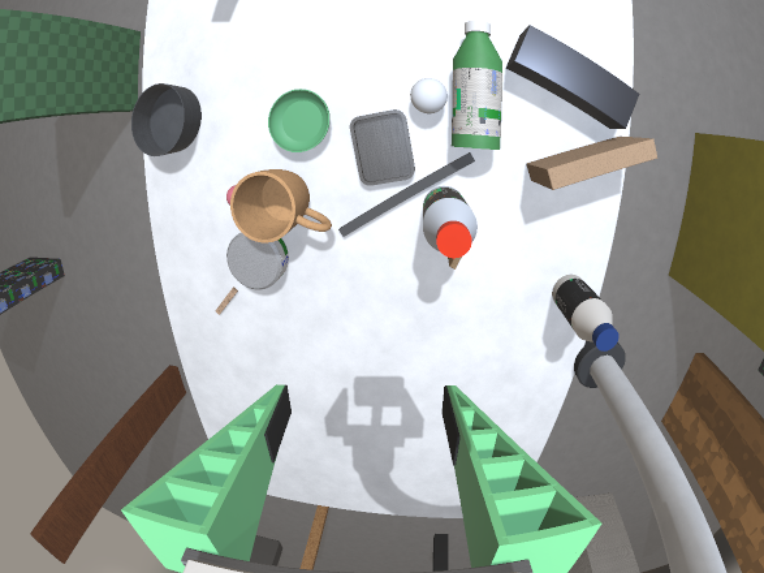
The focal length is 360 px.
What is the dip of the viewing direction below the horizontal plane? ~66°
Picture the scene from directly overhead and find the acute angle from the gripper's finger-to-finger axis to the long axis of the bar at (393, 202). ~32°
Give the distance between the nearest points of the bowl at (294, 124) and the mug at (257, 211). ~2.4 cm
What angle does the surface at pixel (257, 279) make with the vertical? ~90°
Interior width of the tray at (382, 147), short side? ~6.0 cm
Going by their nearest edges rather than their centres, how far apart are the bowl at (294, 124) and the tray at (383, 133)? ~2.4 cm
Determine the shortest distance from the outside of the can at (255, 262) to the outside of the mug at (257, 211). ~0.8 cm
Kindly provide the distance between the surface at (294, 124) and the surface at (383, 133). ~11.3 cm
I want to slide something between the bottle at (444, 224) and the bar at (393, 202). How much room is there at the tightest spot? ~0.6 cm
